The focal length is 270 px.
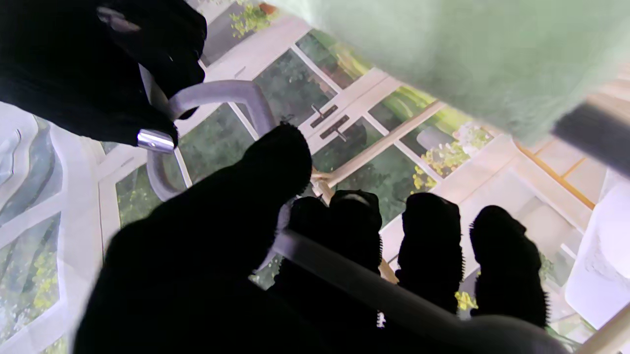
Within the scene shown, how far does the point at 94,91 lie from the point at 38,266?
29.98 inches

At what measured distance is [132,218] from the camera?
0.608 m

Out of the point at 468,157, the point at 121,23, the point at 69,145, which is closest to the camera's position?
the point at 121,23

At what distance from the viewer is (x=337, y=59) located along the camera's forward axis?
648mm

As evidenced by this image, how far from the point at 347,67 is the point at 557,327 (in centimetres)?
59.6

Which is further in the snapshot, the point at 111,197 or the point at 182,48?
the point at 111,197

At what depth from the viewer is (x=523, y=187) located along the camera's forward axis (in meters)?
0.446

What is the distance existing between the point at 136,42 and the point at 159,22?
0.019 metres

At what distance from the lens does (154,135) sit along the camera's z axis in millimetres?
135

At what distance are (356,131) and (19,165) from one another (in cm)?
102.9

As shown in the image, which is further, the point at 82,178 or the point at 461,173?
the point at 82,178

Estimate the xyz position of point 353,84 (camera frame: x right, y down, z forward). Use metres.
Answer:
(0.071, -0.211, 0.604)

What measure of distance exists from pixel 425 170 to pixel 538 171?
0.608 feet

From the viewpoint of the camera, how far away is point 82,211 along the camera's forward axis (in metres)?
0.653

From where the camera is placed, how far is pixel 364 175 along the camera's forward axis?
0.496 meters

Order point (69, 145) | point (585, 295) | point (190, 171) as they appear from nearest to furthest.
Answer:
1. point (585, 295)
2. point (190, 171)
3. point (69, 145)

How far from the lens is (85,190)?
2.247 ft

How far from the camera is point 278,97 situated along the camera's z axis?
0.633 m

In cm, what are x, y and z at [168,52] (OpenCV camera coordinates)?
(-8.3, -6.7, 14.3)

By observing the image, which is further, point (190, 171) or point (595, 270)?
point (190, 171)

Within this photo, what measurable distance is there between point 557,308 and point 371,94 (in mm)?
476

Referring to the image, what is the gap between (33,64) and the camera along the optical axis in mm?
111

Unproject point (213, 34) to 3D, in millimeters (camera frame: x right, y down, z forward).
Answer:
(-327, -432, 803)
